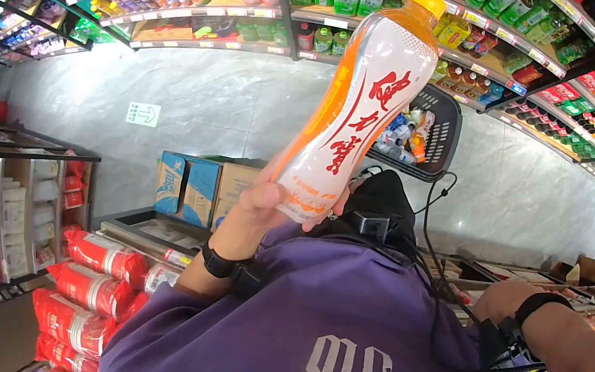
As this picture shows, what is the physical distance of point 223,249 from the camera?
1.077 ft

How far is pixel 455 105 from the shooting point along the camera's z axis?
930mm

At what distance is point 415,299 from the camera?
0.317 metres

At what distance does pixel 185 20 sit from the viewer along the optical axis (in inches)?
47.64

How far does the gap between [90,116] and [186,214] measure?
4.457ft

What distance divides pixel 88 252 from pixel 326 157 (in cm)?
65.1

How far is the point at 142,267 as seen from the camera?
0.564 meters

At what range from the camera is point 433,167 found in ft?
3.380

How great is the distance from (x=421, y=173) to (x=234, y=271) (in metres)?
0.874

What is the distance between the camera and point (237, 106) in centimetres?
140.4

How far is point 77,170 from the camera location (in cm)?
120.9

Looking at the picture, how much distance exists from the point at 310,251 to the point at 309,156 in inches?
7.97

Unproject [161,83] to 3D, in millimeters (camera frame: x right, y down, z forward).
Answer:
(-800, -602, 1329)

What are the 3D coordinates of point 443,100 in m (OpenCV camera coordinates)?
(0.626, -0.362, 0.972)

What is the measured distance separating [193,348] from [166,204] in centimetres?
73.5

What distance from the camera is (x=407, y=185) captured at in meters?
1.446

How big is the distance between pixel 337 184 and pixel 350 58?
0.335 feet

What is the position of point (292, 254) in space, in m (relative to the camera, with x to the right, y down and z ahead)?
(-0.006, 0.099, 0.375)
